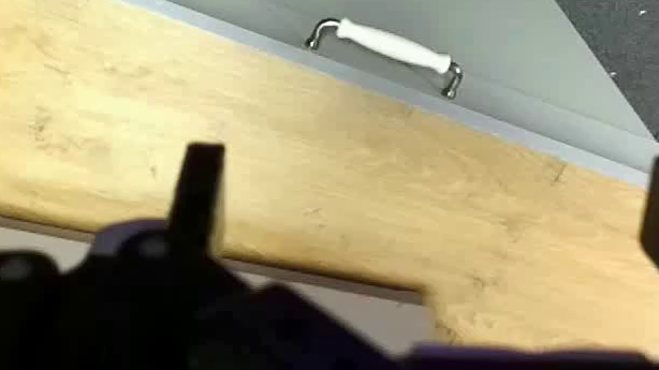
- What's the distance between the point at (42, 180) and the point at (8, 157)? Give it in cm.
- 2.9 cm.
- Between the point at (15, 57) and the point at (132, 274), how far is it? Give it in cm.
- 43.8 cm.
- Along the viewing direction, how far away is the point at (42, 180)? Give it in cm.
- 55.1 cm.
